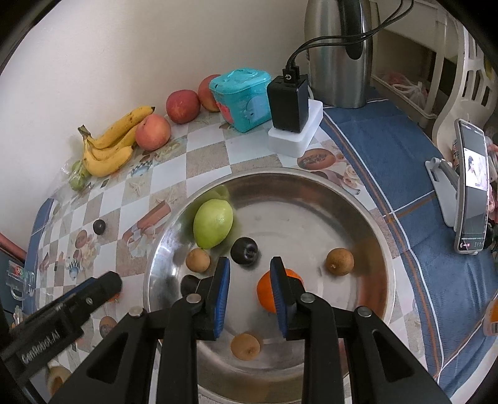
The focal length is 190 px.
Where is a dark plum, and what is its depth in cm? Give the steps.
Location: (244, 250)
Edges: (241, 265), (249, 237)
Span in pixels = √((249 - 241)² + (265 - 237)²) = 29 px
Physical span ≈ 2.8 cm
Distance from the camera = focal length · physical span / span in pixels = 190 · 2.8 / 29 = 18.3 cm
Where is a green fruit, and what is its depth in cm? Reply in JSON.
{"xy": [213, 224], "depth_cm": 18.1}
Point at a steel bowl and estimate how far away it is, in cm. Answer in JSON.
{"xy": [311, 177], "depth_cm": 18.1}
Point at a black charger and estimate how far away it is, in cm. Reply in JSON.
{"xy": [288, 103], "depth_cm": 18.3}
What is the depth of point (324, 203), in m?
0.18
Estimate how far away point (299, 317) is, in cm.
7.0
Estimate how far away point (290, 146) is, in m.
0.23
